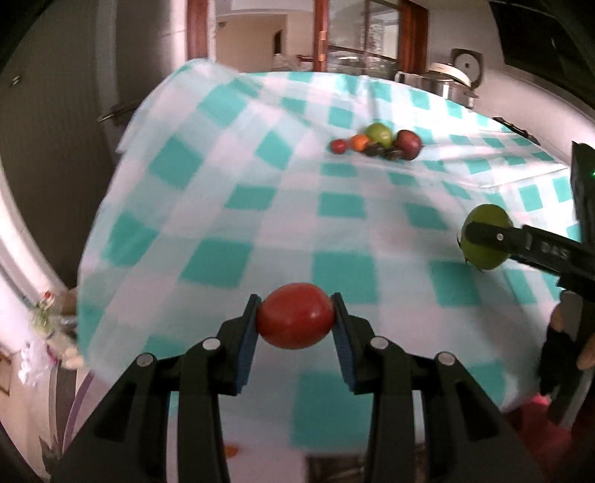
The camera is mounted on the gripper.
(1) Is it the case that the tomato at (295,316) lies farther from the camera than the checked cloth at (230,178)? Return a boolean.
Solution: false
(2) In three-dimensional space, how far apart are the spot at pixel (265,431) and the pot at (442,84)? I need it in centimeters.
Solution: 130.1
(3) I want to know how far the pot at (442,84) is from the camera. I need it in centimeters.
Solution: 73.3
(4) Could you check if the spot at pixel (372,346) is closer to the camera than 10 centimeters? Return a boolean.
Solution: true
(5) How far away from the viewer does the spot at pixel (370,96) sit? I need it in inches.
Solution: 17.7
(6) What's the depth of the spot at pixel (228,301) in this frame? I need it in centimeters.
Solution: 16.5
